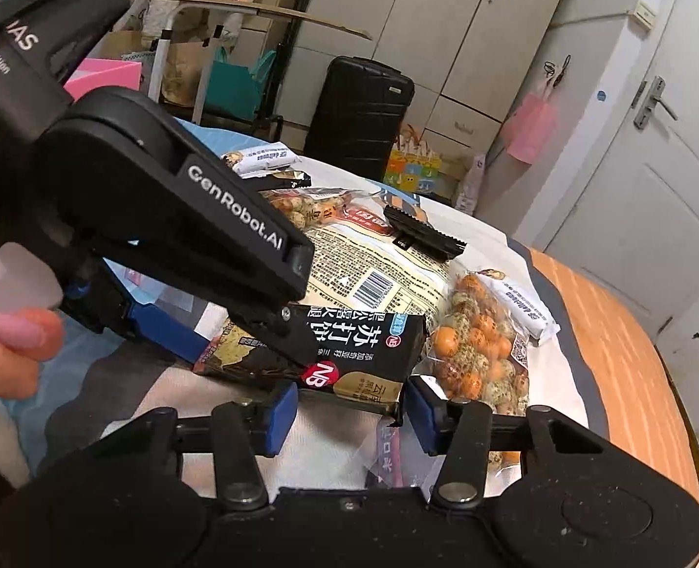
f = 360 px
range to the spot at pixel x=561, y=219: 113.3 cm
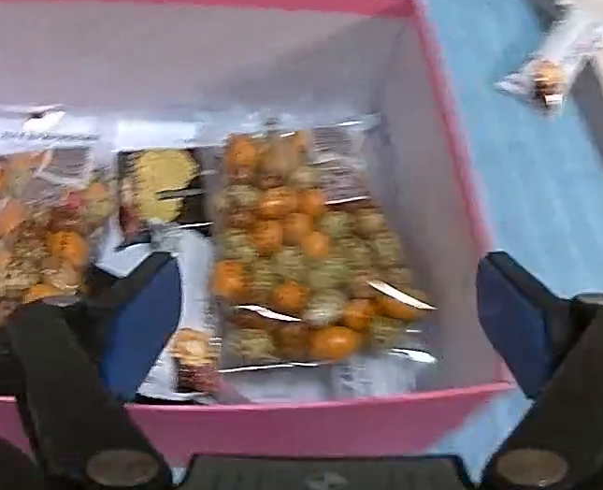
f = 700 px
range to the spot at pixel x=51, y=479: 6.5 cm
